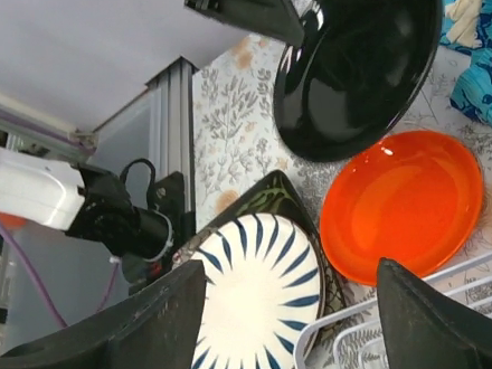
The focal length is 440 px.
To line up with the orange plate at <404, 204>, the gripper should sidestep right.
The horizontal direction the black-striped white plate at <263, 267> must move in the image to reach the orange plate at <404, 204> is right.
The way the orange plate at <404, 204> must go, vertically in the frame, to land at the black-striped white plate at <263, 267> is down.
